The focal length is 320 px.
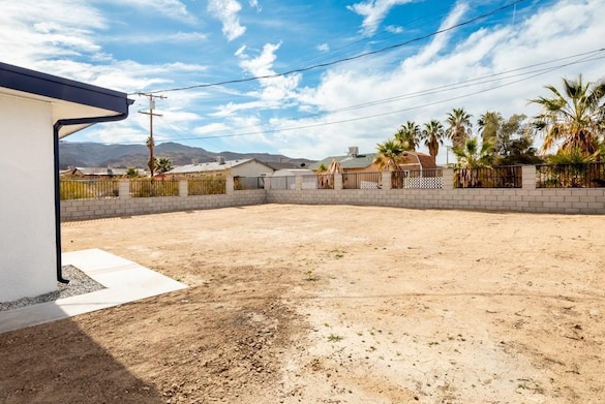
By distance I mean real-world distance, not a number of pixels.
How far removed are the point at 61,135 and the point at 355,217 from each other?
34.6 feet

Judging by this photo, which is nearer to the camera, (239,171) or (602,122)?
(602,122)

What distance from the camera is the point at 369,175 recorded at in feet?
61.6

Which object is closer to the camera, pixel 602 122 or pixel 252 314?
pixel 252 314

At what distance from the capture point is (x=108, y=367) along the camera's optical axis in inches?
117

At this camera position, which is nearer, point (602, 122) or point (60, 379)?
point (60, 379)

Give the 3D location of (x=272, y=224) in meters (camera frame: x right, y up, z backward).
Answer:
(-1.16, -0.88, -12.53)

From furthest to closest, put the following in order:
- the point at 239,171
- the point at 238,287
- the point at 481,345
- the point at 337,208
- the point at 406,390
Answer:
1. the point at 239,171
2. the point at 337,208
3. the point at 238,287
4. the point at 481,345
5. the point at 406,390

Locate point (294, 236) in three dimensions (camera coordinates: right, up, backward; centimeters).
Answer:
(-25, -105, -995)

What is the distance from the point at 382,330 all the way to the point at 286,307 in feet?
4.23

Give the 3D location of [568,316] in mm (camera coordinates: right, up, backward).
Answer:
(3121, -1347, -3786)

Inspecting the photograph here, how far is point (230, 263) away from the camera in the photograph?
6676 mm

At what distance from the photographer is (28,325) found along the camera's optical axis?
385 centimetres

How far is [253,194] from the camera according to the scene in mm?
22226

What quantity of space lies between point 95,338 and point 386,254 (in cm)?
554

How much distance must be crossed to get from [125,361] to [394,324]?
2.80 metres

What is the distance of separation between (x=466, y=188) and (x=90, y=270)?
48.7 feet

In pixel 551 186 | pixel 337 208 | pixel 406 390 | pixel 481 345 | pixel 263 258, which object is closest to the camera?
pixel 406 390

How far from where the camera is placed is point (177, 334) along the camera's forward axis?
141 inches

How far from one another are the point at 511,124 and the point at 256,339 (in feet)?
107

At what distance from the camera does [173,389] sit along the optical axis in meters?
2.63

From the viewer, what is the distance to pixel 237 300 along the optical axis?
4.59m

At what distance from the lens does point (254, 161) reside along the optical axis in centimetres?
4944
